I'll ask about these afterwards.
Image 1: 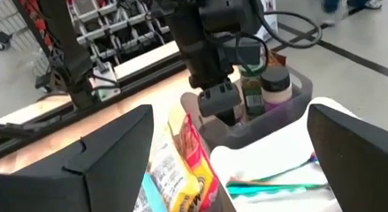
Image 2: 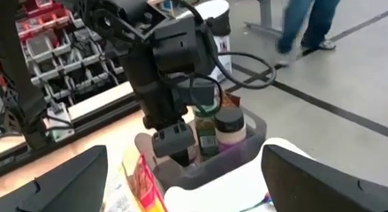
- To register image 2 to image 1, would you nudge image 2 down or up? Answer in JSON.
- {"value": "up"}
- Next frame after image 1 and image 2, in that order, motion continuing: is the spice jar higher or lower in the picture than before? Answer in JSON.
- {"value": "lower"}
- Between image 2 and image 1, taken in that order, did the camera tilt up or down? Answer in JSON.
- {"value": "down"}
